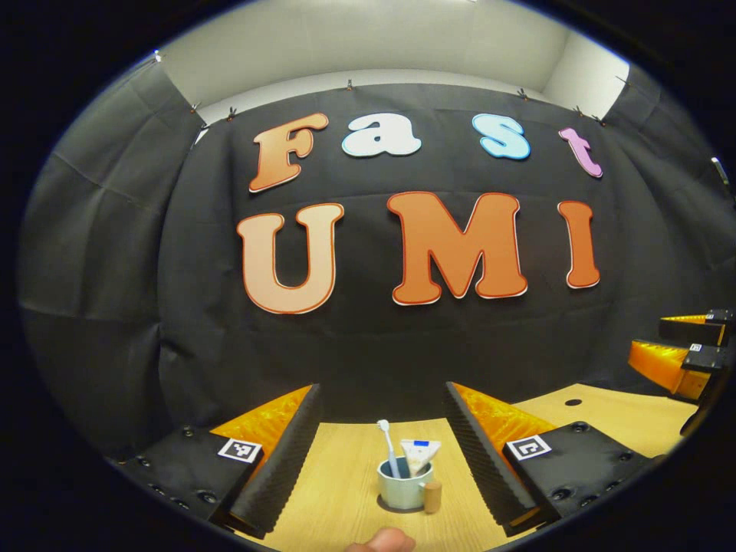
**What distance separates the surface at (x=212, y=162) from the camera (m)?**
roughly 0.669 meters

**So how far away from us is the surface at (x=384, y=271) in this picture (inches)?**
roughly 24.4 inches

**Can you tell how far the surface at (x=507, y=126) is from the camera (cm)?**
roughly 64.0 centimeters

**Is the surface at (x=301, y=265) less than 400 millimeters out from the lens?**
nope

